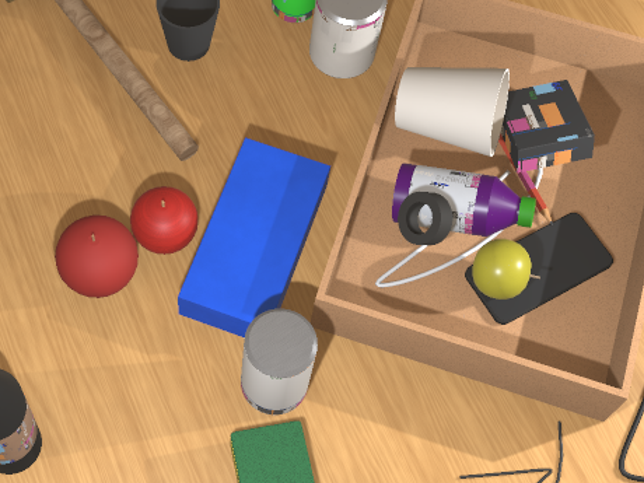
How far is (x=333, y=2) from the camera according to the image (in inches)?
50.14

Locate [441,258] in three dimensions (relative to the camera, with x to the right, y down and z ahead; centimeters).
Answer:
(12.3, 1.7, 127.9)

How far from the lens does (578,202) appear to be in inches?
52.00

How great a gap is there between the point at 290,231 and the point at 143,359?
0.638ft

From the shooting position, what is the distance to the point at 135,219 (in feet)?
3.986

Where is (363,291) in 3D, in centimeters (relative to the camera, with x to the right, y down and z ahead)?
(4.2, 5.1, 125.5)

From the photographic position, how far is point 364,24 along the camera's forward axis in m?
1.270

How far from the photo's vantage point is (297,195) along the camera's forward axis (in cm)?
124.5

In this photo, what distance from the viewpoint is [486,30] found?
138.0 cm

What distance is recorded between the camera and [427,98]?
1235mm

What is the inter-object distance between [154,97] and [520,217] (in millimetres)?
405

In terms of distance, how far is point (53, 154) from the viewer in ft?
4.244

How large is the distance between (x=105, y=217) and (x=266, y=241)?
162mm
